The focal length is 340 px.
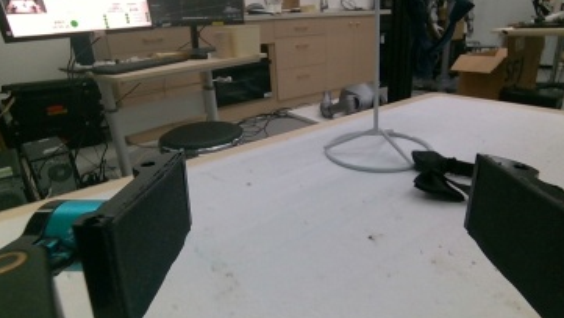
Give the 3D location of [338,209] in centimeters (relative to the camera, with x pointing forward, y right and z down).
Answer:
(31.7, 5.3, 4.7)

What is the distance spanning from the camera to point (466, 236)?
0.265 m

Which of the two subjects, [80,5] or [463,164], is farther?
[80,5]

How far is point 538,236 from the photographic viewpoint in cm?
6.4

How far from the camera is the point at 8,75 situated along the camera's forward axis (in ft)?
8.022

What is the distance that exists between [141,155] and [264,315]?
2.308 m

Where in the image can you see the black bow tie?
(439,175)

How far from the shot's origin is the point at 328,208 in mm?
320

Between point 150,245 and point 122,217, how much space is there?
0.043ft

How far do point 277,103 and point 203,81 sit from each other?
3.686 feet

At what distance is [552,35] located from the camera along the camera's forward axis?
1.558 m

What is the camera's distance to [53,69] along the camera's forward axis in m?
2.569

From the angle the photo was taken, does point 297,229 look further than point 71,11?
No

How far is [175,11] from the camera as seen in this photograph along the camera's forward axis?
5.793 ft

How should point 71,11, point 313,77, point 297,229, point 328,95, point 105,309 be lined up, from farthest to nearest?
point 313,77, point 328,95, point 71,11, point 297,229, point 105,309

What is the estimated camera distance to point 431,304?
20.7cm

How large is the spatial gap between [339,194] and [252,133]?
2288 mm

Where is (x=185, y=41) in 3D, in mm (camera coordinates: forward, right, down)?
(2437, -691, -847)
